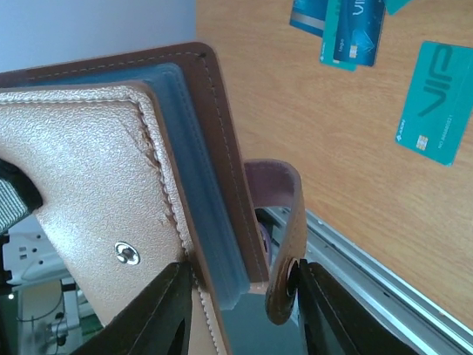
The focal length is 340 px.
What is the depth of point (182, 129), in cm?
9.0
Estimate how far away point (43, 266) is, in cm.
44.2
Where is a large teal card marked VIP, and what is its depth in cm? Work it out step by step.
Position in the image: (449, 76)
Opposite edges: (419, 152), (458, 46)
Size in pixels = sqrt((458 - 419)^2 + (152 - 46)^2) = 113 px
Actual size ≈ 8.4 cm
Depth = focal length * actual size / size in pixels = 340 * 8.4 / 113 = 25.3 cm
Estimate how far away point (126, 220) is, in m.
0.097
